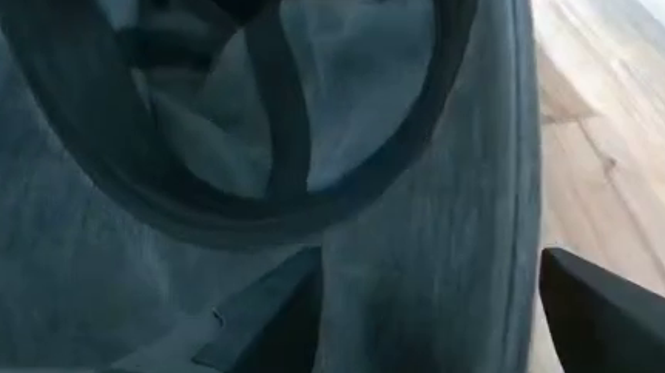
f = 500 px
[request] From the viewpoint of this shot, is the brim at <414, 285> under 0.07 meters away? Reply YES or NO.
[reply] NO
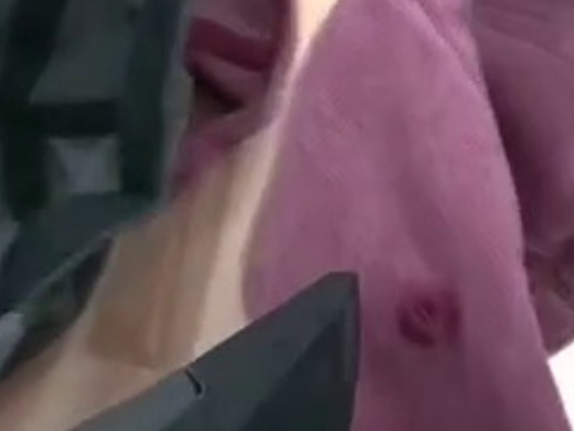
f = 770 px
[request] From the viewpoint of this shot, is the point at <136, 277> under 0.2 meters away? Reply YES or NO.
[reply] NO
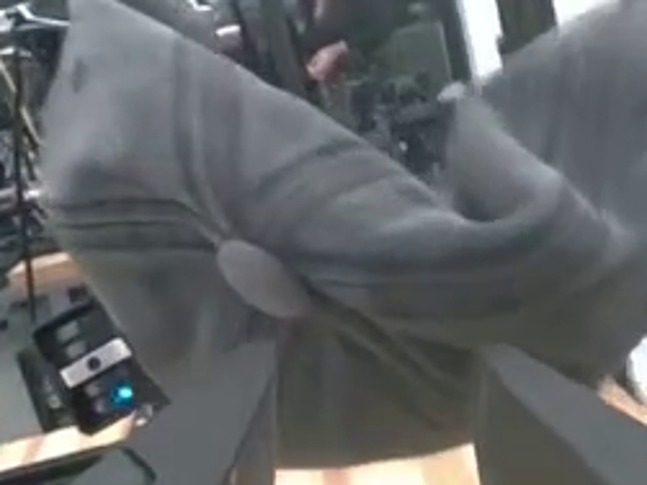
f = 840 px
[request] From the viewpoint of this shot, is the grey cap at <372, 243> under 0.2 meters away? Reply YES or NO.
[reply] YES
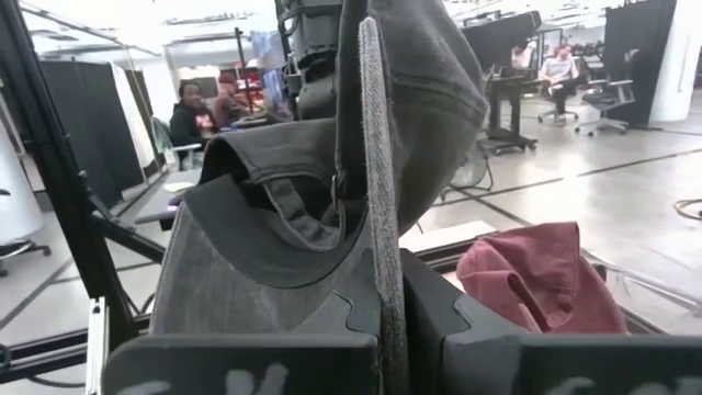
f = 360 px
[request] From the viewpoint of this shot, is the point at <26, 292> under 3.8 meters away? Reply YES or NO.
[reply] YES
